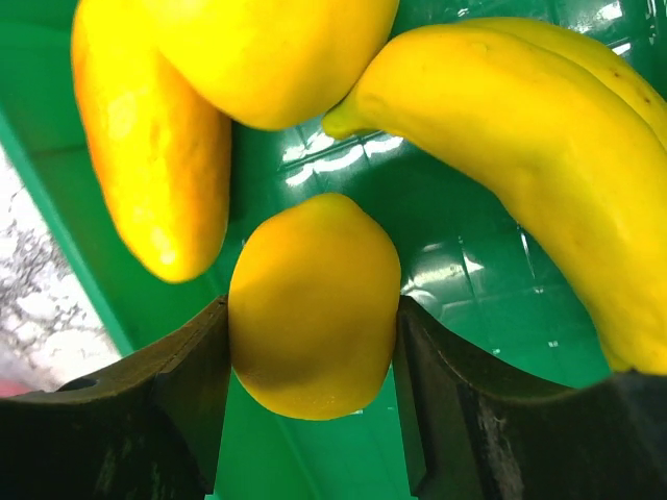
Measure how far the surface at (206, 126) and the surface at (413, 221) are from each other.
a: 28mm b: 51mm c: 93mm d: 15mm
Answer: c: 93mm
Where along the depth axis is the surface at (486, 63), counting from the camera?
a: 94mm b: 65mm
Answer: a: 94mm
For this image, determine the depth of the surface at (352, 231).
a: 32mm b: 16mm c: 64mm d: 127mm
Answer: d: 127mm
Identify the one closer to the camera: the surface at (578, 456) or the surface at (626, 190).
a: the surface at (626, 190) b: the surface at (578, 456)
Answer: b: the surface at (578, 456)
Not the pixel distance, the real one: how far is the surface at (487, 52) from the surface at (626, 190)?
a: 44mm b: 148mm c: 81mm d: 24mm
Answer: a: 44mm
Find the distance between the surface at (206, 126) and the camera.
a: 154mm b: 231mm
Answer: a: 154mm
